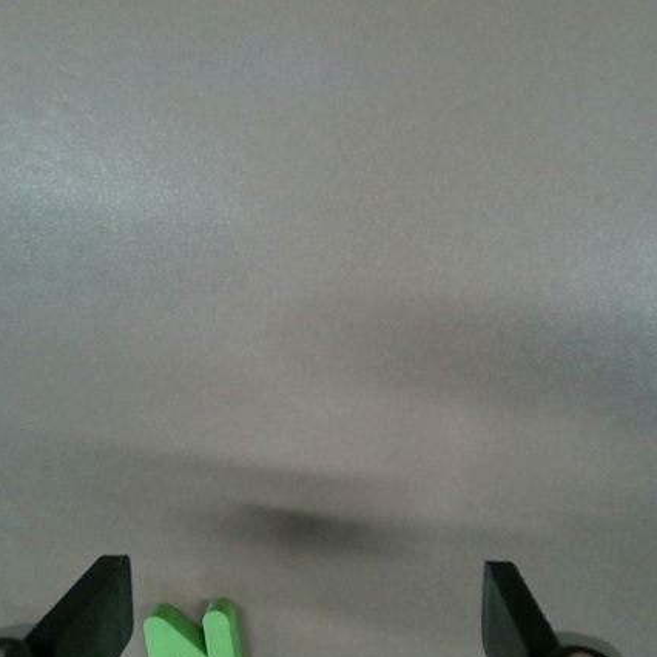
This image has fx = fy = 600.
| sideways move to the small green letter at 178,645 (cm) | left: 4.6 |
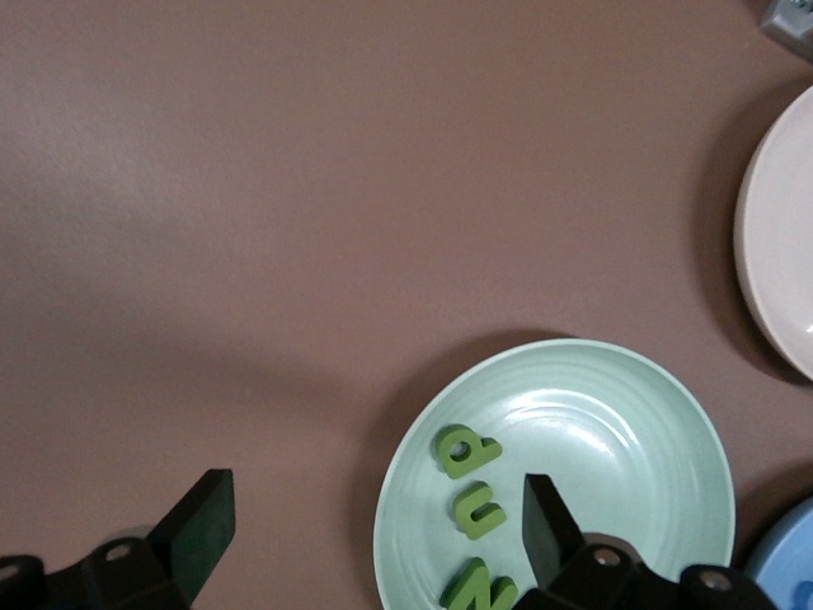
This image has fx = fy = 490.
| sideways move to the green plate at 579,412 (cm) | right: 10.5 |
